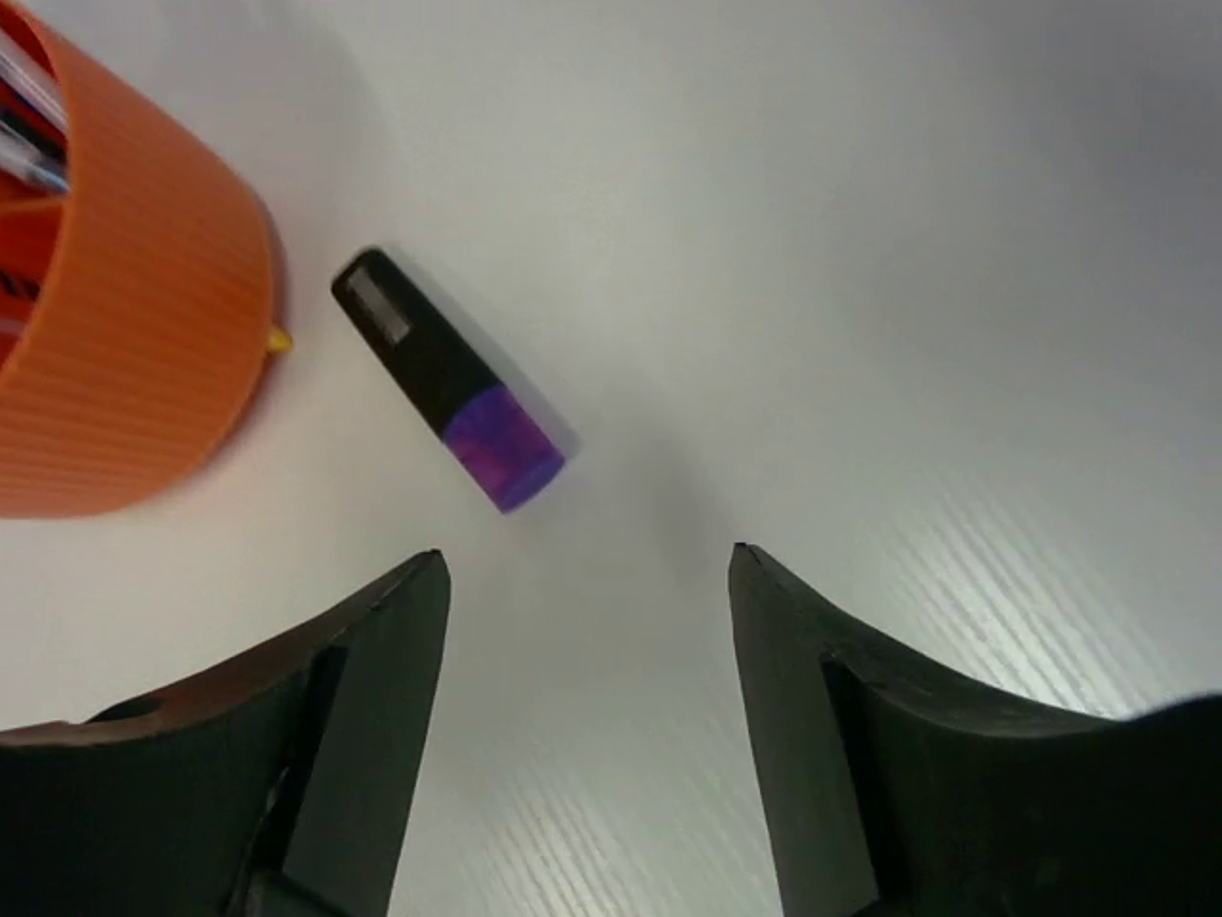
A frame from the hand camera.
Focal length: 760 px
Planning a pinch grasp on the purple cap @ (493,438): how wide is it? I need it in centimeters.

2.4 centimeters

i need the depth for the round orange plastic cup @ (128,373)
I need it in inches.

8.1 inches

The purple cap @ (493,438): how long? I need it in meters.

0.035 meters

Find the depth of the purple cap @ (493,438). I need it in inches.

9.0 inches

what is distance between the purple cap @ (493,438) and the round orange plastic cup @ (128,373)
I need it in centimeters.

10.1 centimeters

